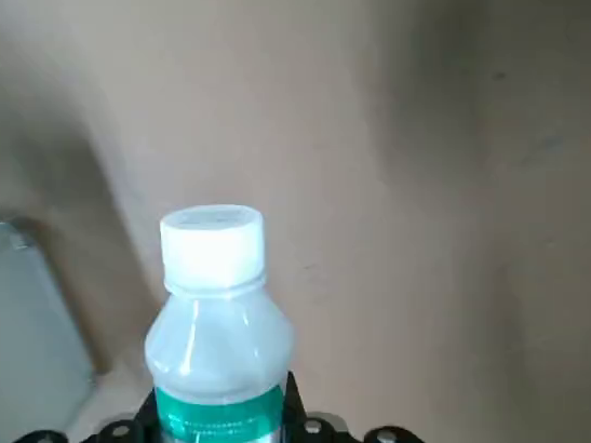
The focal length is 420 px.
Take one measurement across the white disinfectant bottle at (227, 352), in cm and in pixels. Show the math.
Actual size ~ 4.1 cm
Endpoints: (145, 352), (291, 352)
Size in the image = 291 - 145 = 146 px
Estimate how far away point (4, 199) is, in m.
0.300
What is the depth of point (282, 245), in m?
0.280
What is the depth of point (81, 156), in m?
0.278
